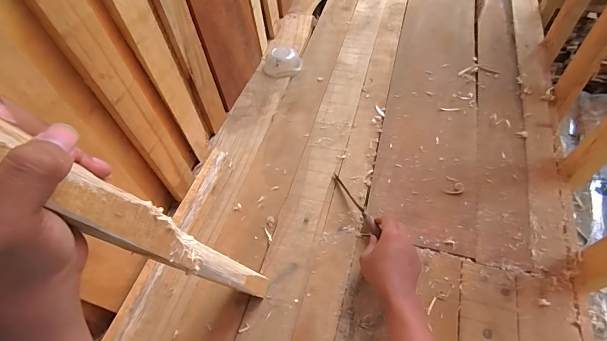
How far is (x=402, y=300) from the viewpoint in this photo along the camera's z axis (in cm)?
44.0

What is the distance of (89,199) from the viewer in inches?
8.07

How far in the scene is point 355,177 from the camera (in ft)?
2.229

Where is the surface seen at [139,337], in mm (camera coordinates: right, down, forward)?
(-253, 258, 521)

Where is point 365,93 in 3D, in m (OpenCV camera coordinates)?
(0.148, -0.183, 0.810)

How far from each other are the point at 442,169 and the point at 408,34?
464 mm

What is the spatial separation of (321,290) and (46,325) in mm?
421

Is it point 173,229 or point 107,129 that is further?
point 107,129

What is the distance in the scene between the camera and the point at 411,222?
614mm

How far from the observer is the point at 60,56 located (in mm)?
386

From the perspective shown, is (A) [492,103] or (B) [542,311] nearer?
(B) [542,311]

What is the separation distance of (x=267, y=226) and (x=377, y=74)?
479 millimetres

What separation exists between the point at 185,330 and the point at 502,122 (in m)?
0.729

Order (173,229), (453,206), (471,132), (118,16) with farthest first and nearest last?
1. (471,132)
2. (453,206)
3. (118,16)
4. (173,229)

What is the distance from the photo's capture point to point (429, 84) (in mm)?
807

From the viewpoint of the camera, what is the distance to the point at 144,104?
516 millimetres

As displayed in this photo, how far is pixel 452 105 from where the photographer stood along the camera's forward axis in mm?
763

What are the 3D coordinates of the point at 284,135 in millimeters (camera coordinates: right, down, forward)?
(-42, -77, 746)

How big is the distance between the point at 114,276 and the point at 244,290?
204 mm

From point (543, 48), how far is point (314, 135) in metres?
0.646

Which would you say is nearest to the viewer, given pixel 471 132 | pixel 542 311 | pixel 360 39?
pixel 542 311

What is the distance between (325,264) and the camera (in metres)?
0.587

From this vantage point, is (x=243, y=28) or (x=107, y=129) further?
(x=243, y=28)
